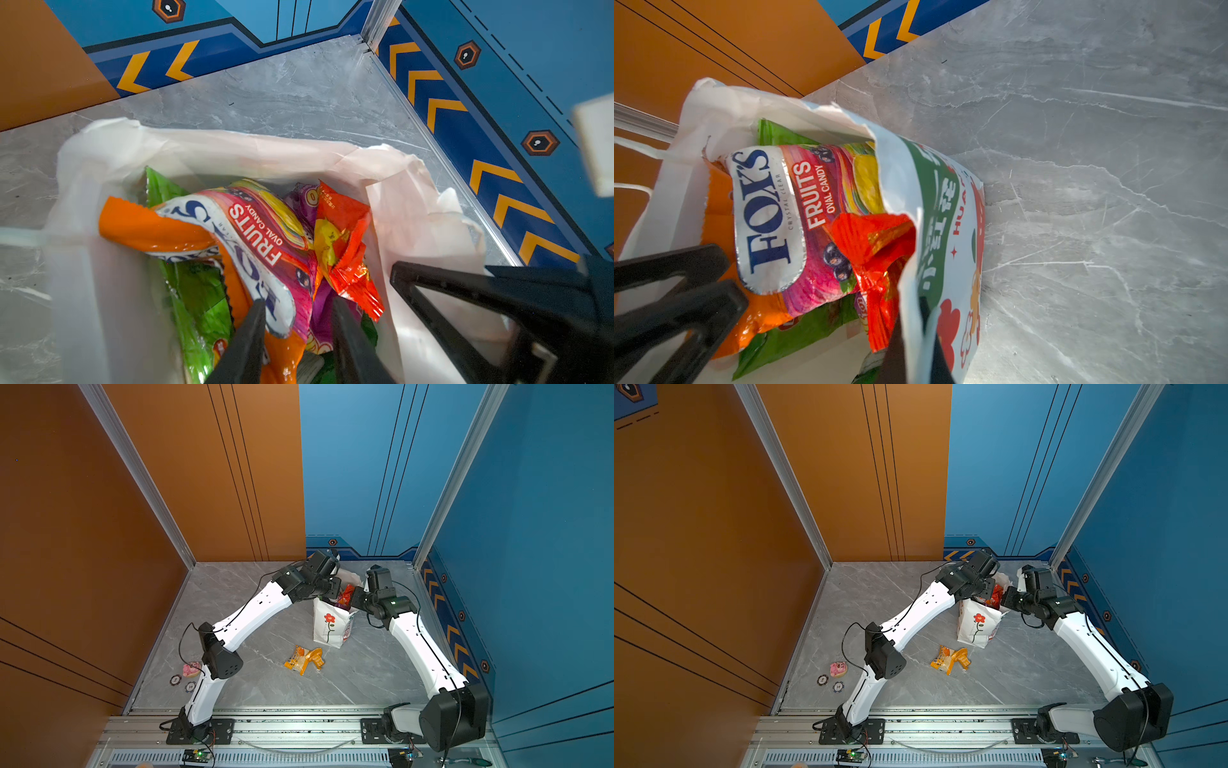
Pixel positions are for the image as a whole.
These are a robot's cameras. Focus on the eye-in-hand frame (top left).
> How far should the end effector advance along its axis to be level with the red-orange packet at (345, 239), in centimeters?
About 6.4 centimeters.
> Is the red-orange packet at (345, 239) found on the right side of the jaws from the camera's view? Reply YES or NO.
YES.
